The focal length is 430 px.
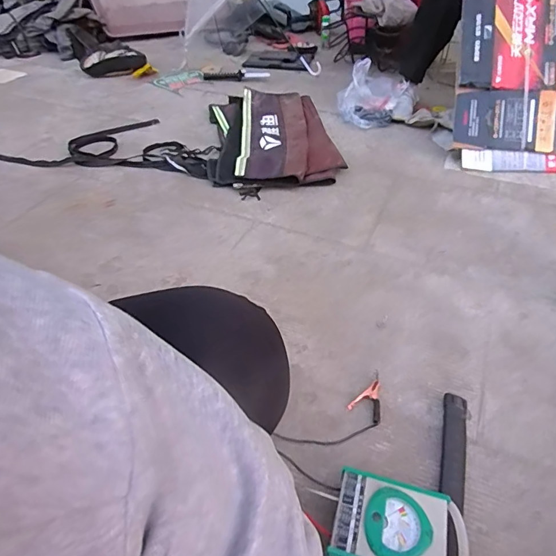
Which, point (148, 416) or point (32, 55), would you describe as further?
point (32, 55)

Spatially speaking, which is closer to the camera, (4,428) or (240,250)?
(4,428)

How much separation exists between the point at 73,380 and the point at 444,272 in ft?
3.097

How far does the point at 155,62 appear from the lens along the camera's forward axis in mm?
2070

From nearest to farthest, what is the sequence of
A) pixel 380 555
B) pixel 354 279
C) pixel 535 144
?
pixel 380 555, pixel 354 279, pixel 535 144

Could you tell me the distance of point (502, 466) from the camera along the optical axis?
67.2cm

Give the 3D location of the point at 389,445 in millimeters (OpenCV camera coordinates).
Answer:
(178, 264, 697)

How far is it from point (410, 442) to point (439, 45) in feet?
4.479

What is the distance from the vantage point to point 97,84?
173.4 centimetres

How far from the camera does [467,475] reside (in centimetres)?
66.6

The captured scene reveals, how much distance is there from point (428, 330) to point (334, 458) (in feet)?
1.059

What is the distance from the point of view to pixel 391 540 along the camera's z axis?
1.806ft

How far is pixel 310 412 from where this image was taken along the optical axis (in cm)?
73.8

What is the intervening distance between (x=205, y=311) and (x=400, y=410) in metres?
0.508

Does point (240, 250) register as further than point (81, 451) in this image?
Yes

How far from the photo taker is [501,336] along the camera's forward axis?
84.4 centimetres

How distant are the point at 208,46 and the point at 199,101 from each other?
630 millimetres

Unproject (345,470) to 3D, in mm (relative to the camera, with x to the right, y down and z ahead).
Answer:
(94, 264, 611)

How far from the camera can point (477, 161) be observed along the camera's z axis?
1277mm

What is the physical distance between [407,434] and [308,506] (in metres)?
0.196

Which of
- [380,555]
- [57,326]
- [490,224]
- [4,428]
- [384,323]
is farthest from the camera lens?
[490,224]

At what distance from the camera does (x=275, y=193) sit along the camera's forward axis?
118.8cm

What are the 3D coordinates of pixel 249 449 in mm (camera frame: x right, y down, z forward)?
(-16, 96, 250)
